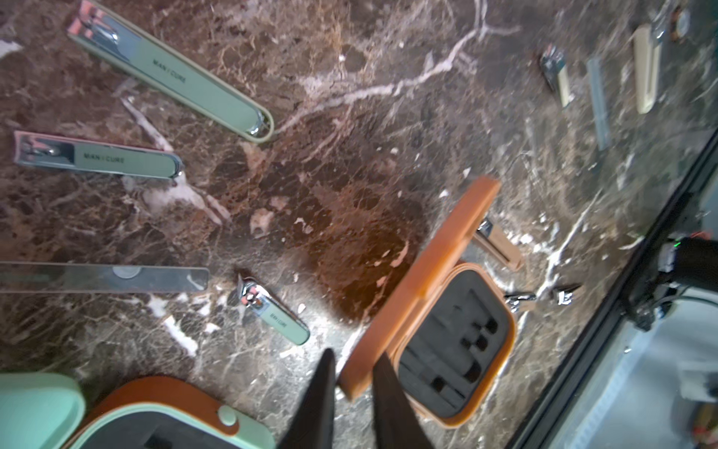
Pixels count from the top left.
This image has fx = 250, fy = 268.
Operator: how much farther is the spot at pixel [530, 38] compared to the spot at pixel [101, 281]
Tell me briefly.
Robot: Approximately 9.6 centimeters.
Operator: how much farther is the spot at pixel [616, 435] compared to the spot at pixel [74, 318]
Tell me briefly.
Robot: Approximately 22.7 centimeters.
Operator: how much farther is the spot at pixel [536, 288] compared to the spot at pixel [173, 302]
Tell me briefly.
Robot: Approximately 12.2 centimeters.
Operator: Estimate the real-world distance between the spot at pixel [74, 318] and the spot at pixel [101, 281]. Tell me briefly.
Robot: About 2.0 centimeters.
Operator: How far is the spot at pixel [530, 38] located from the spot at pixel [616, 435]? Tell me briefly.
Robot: Roughly 49.5 centimeters.
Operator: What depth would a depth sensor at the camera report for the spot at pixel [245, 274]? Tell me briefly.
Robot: 15.0 centimeters from the camera.
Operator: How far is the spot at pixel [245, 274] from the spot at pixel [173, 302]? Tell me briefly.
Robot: Around 3.8 centimeters, point to point.
